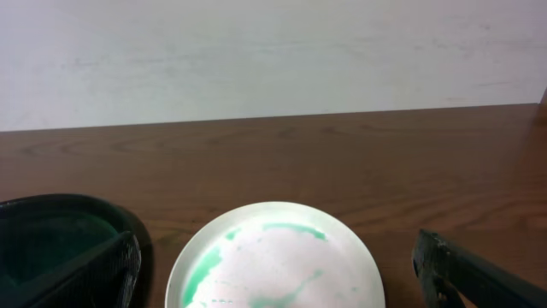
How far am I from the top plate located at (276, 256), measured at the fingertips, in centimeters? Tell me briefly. approx 20.2 cm
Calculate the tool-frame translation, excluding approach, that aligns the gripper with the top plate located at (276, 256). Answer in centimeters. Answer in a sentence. Move the gripper 0.5 cm right and 14.3 cm down.
